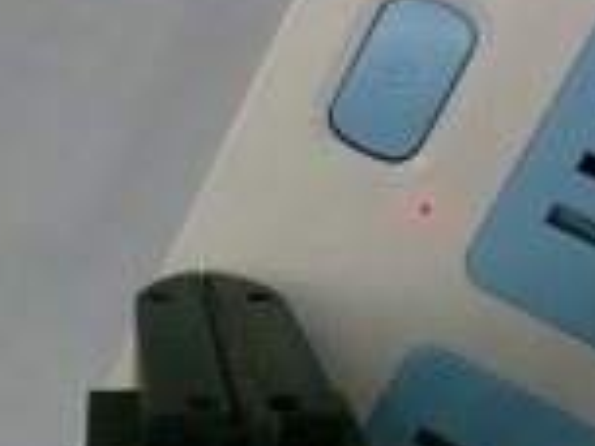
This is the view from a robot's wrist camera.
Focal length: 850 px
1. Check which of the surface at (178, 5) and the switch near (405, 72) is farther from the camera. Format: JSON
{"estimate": "surface at (178, 5)"}
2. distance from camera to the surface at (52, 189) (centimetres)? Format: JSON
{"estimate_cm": 14.0}
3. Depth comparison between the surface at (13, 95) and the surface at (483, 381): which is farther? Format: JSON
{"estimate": "surface at (13, 95)"}
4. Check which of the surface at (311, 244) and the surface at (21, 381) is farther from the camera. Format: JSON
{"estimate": "surface at (21, 381)"}
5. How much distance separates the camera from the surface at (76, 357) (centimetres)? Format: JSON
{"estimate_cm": 14.1}
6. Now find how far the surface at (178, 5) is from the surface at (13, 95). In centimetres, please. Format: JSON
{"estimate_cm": 3.2}
